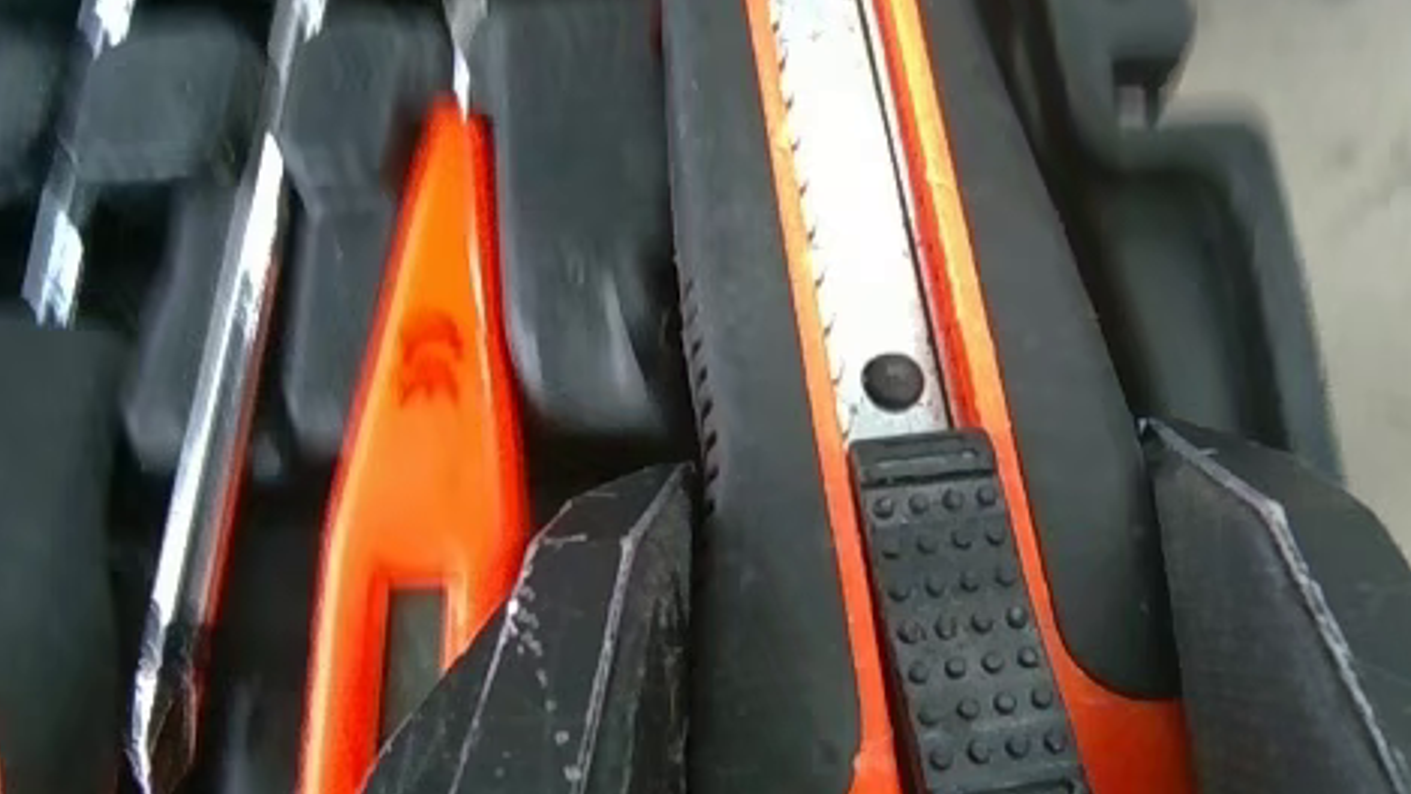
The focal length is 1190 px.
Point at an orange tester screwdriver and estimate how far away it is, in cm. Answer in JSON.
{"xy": [428, 530], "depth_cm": 10.4}
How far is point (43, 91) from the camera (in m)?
0.13
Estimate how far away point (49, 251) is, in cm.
12.3
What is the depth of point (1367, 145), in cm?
14.0
